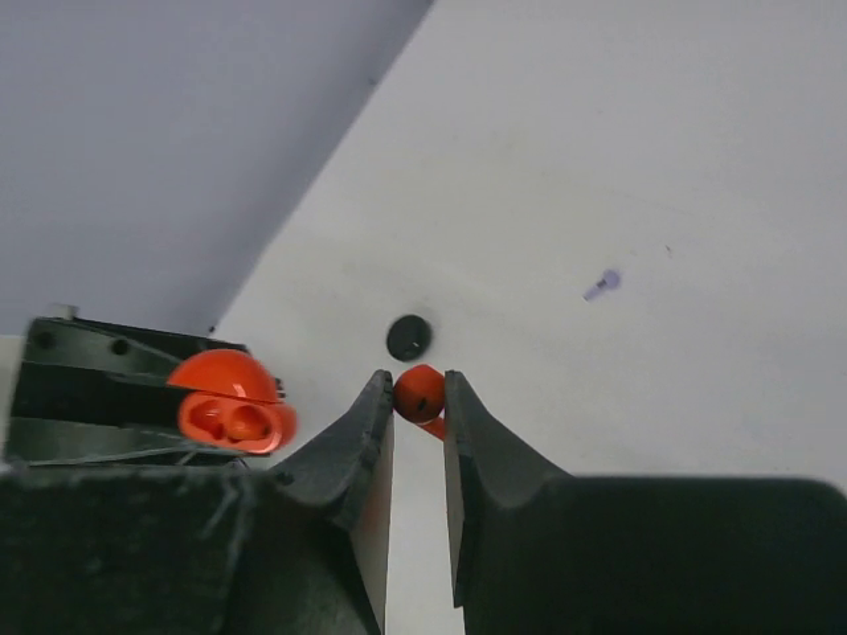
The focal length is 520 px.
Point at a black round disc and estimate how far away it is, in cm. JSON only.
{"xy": [410, 334], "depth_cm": 51.3}
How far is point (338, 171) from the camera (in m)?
0.701
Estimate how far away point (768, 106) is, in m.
0.429
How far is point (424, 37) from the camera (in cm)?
71.2
